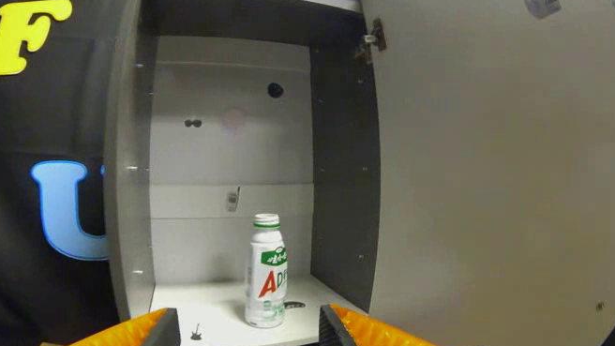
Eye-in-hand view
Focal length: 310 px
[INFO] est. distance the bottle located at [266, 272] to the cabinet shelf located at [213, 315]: 13 centimetres.
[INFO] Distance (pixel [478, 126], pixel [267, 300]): 39 centimetres.
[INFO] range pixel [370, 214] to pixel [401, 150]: 13 centimetres.
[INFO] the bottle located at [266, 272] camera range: 42 centimetres.
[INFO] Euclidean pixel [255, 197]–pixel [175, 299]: 29 centimetres.
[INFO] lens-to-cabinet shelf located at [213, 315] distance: 42 centimetres.
